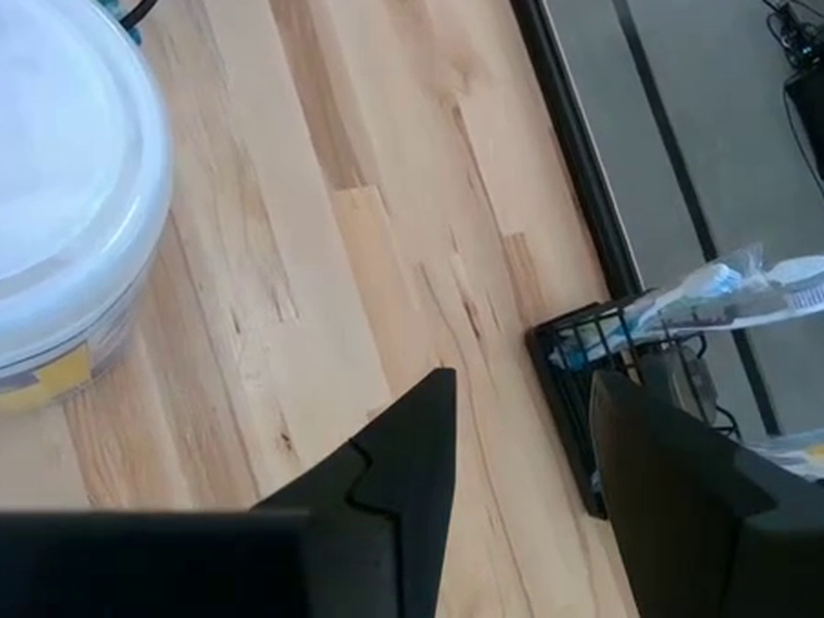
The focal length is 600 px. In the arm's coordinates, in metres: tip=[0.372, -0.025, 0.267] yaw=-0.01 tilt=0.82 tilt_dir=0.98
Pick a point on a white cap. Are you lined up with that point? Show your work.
White cap: pixel (28, 128)
Going straight down, the gripper lands at: (238, 447)
Gap right in the image: about -0.092 m
Gap up in the image: about 0.060 m
Image right, in the arm's axes = (cos(yaw), sin(yaw)) = (cos(-0.01), sin(-0.01)) = (1.000, -0.010)
Image up, in the arm's axes = (-sin(yaw), cos(yaw)) = (0.010, 1.000)
Move = gap right * image right + gap up * image up = -0.092 * (1.000, -0.010) + 0.060 * (0.010, 1.000) = (-0.091, 0.061) m
Goal = tip + move = (0.372, -0.025) + (-0.091, 0.061) = (0.281, 0.036) m
Distance to move = sqrt((-0.091)^2 + 0.061^2) = 0.110 m
Lined up (within 0.02 m)? 0.110 >= 0.02, so no
